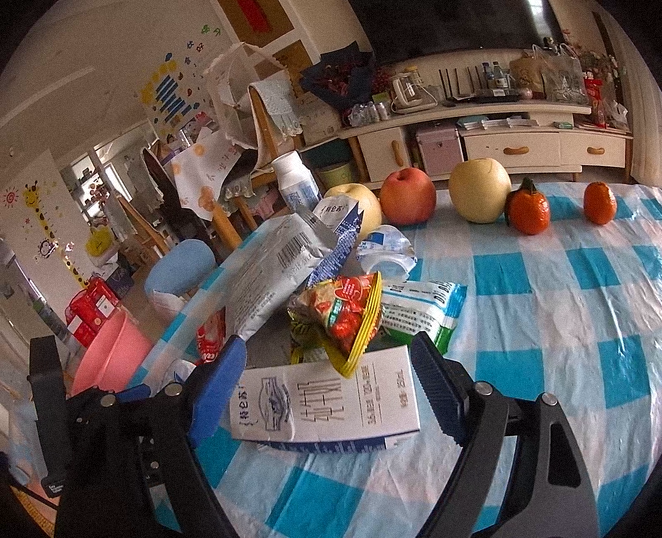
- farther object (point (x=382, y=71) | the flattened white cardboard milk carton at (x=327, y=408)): point (x=382, y=71)
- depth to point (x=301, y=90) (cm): 134.0
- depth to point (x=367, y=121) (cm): 112.7
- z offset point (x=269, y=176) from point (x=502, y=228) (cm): 109.0
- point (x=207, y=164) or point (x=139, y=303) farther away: point (x=139, y=303)
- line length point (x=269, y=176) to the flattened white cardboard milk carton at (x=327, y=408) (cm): 137.7
